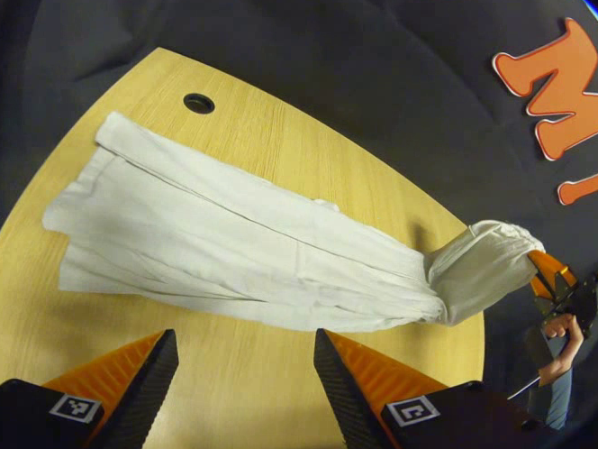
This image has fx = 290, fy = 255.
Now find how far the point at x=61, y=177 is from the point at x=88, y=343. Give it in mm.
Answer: ~206 mm
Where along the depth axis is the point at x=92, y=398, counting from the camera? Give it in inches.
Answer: ~2.4 in
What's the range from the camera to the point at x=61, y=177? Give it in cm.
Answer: ~23.1 cm
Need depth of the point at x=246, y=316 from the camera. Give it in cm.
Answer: ~31.3 cm
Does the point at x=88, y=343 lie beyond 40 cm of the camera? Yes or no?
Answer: No
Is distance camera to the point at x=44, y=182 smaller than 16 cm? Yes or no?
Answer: No
